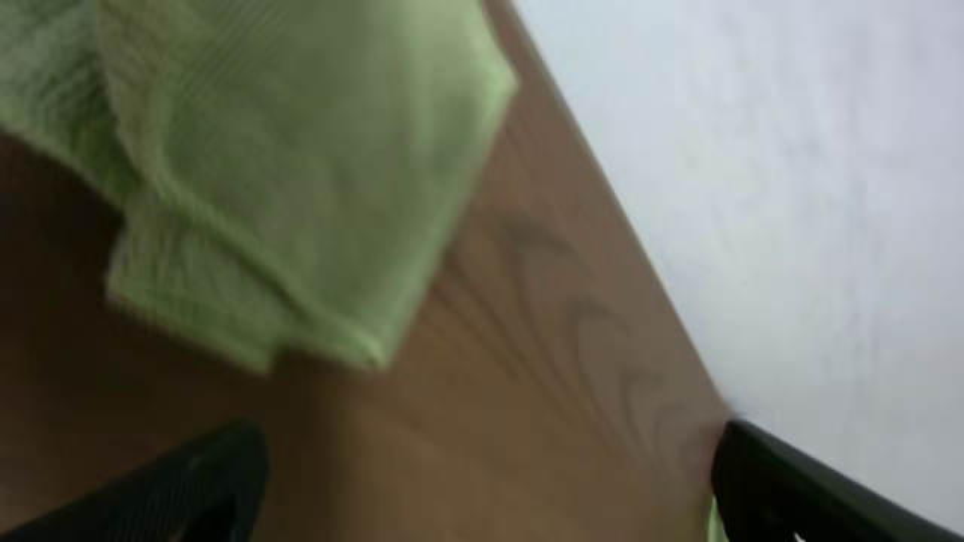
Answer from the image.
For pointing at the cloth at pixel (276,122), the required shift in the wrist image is up.
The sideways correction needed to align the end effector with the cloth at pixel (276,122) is 2.8 in left.
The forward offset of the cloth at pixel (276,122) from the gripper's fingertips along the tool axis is 3.9 in.
